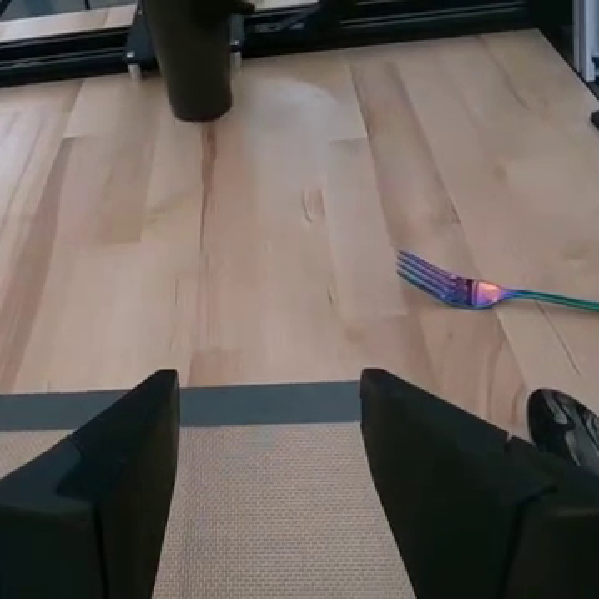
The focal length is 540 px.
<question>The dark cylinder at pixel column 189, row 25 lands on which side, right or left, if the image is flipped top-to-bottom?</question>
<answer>left</answer>
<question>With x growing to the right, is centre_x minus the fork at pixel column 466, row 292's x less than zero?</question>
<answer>yes</answer>
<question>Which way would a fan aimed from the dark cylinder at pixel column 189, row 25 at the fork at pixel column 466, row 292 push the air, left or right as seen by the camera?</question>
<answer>right</answer>
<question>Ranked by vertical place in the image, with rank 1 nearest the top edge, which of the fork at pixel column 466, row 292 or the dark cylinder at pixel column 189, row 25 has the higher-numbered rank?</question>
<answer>the fork</answer>
